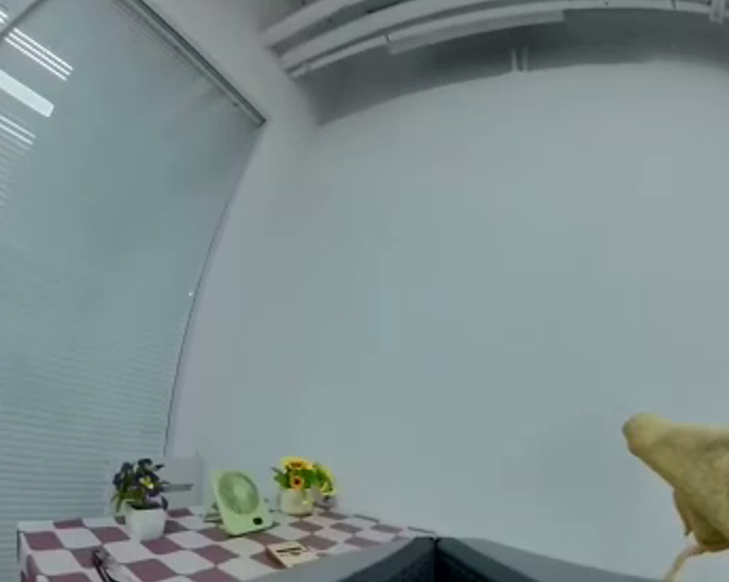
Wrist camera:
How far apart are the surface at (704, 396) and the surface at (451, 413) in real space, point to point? 69.8 cm
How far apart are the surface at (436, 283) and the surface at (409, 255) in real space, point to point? 16.5 cm
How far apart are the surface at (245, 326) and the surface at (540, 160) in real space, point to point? 133.3 cm
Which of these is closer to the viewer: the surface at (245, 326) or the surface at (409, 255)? The surface at (409, 255)
